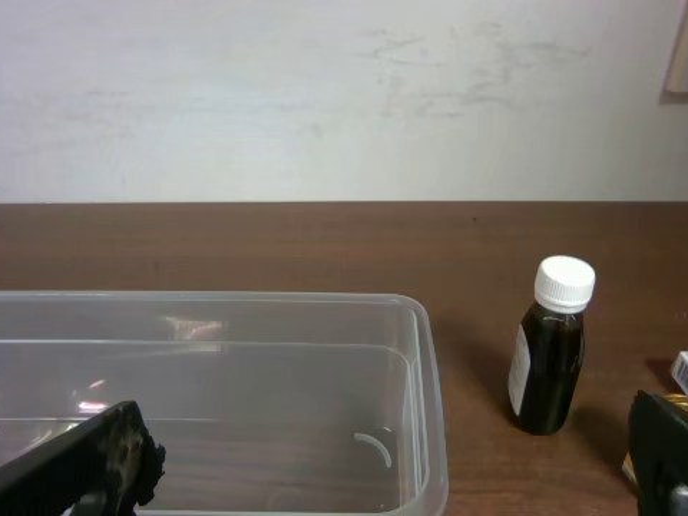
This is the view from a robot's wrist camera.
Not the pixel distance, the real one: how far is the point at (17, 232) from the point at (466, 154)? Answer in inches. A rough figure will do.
~23 in
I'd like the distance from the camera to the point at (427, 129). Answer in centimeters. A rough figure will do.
~59 cm
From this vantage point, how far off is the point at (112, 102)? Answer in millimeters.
~598 mm
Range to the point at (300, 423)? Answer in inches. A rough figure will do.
~12 in
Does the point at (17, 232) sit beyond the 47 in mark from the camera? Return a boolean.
false
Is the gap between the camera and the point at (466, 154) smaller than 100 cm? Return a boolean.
true
